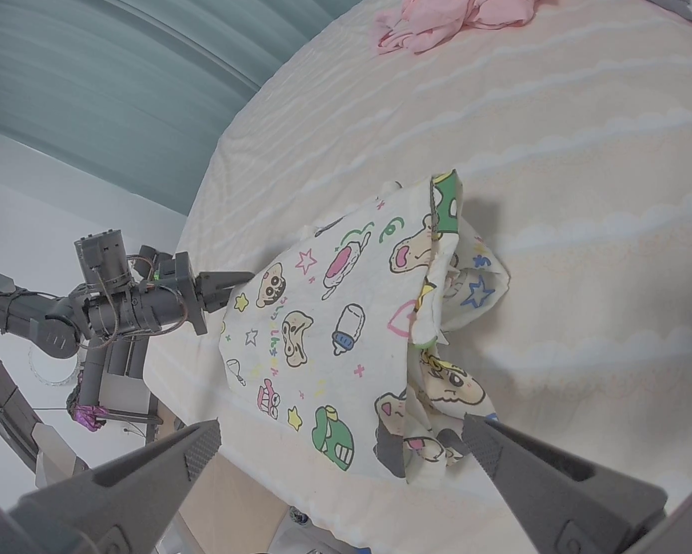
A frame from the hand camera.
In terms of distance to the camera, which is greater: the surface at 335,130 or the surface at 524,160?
the surface at 335,130
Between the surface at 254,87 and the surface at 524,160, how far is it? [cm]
approximately 166.5 centimetres
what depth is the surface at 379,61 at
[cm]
approximately 39.2 centimetres
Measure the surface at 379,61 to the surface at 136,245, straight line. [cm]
approximately 254.1 centimetres
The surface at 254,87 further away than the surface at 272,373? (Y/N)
Y
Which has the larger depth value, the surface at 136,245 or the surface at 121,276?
the surface at 136,245
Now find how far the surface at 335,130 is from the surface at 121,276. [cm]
approximately 36.9 centimetres
